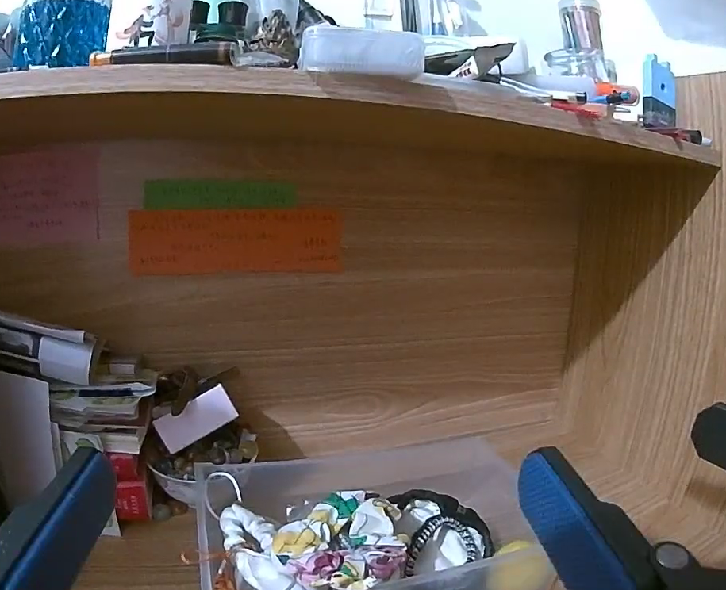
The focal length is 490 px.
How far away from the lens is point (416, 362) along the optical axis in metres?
0.546

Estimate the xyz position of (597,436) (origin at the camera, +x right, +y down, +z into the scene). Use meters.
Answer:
(0.299, 0.174, 0.544)

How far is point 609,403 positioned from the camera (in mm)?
529

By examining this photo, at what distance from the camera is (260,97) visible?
0.786 ft

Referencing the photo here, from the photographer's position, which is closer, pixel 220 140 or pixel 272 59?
pixel 272 59

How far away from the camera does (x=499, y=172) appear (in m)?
0.532

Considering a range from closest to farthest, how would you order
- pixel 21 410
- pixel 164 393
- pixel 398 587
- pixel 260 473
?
pixel 398 587 → pixel 21 410 → pixel 260 473 → pixel 164 393

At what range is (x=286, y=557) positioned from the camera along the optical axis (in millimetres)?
250

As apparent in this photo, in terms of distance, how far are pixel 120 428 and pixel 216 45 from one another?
0.295 m

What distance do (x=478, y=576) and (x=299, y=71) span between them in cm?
31.4

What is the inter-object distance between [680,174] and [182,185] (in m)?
0.502

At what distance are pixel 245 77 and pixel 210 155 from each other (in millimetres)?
221

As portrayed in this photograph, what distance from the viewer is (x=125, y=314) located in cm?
42.8

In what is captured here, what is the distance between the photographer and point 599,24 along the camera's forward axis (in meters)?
0.461

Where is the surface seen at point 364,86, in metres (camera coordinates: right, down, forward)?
(0.003, -0.112, 0.245)

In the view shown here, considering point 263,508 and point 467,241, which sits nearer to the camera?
point 263,508

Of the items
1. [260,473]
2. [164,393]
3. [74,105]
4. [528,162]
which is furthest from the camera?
[528,162]

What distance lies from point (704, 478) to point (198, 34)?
1.958 feet

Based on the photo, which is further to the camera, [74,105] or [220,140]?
[220,140]

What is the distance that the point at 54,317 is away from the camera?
1.315 feet

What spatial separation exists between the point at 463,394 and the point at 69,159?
1.660 feet

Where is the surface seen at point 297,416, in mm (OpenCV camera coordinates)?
(-69, 131, 508)

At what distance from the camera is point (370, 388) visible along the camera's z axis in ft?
1.747
